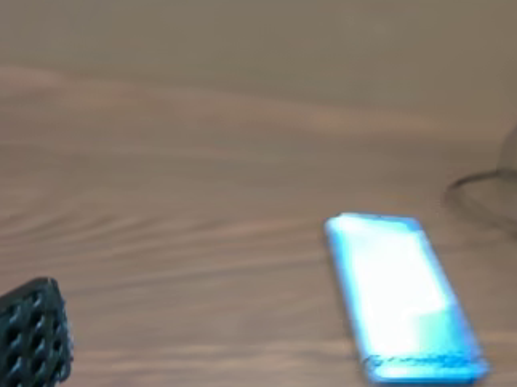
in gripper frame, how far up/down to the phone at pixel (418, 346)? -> 0.204 m down
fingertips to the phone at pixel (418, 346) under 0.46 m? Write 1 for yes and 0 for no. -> 1
